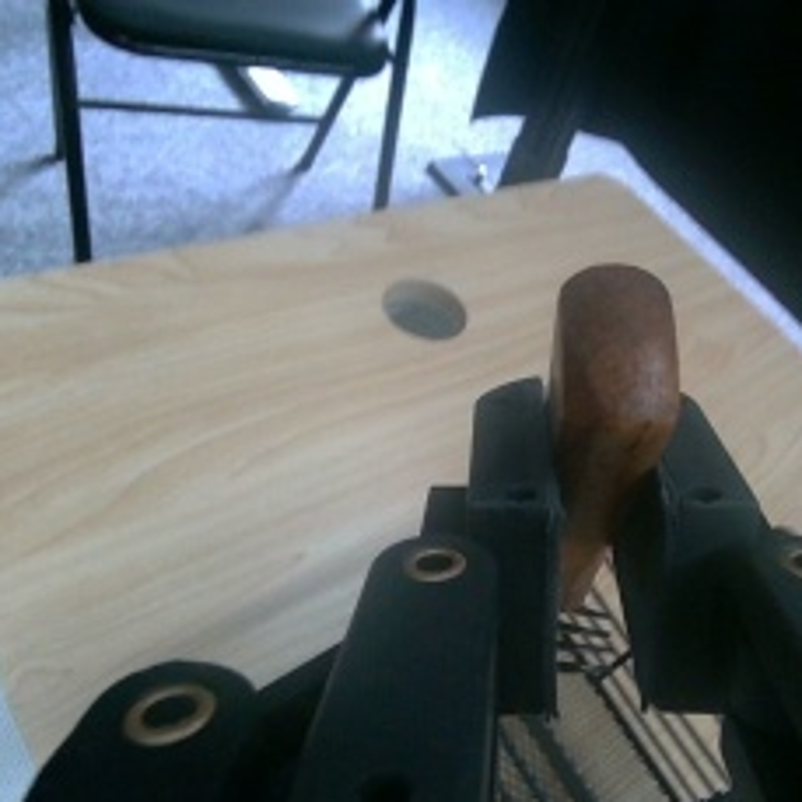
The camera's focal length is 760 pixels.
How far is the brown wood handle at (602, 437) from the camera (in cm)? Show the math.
Real span ≈ 1.3 cm
Edge pixels: (555, 437), (670, 437)
Apparent span = 670 - 555 = 115 px
Depth = focal length × real span / apparent span = 760 × 1.3 / 115 = 8.6 cm
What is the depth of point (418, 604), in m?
0.066
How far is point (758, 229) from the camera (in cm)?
140.2
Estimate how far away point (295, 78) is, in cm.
161.0
